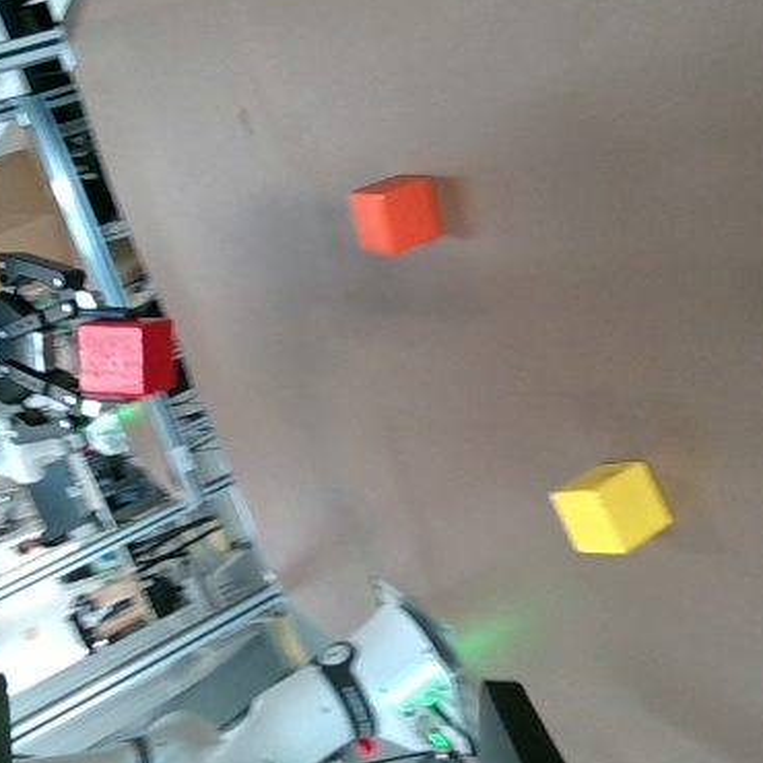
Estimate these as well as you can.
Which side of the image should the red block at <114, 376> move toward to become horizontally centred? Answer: right
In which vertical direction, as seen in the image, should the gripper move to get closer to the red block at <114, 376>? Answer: up
